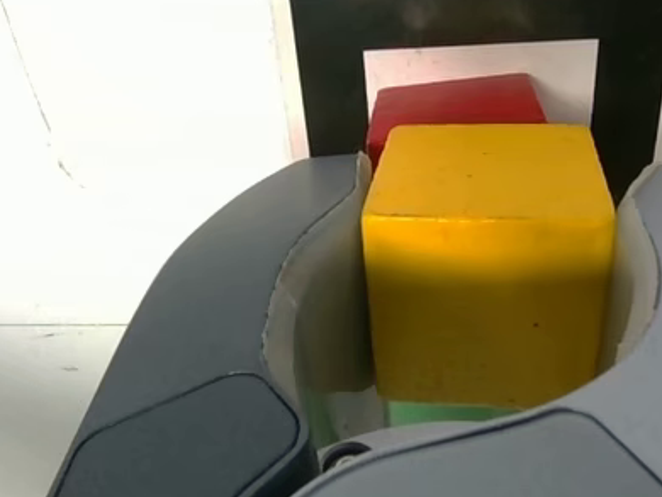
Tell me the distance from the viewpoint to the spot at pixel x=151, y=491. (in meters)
about 0.067 meters
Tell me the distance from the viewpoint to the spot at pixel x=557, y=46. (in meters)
about 0.167 meters
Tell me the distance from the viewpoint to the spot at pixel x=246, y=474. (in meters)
about 0.067 meters
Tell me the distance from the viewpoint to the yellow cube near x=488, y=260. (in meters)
about 0.101 meters
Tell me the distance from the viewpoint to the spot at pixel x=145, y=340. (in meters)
about 0.085 meters
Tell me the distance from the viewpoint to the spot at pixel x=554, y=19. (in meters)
about 0.164 meters
